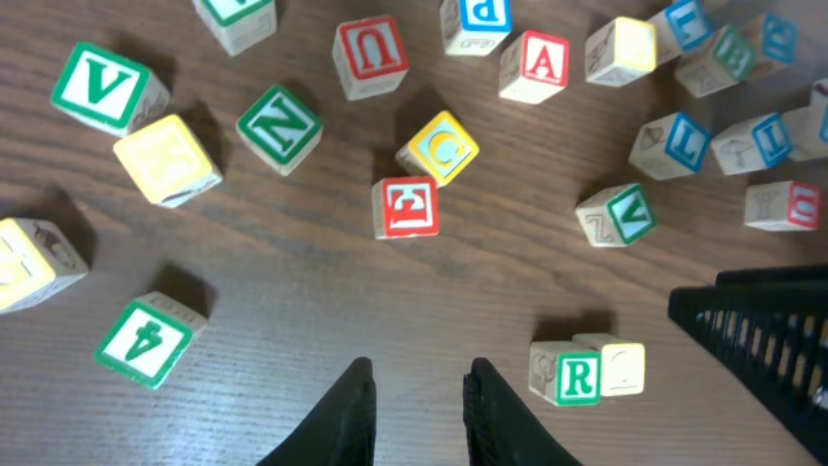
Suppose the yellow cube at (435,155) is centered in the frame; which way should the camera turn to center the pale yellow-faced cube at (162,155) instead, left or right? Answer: left
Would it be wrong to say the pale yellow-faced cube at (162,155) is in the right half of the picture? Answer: yes
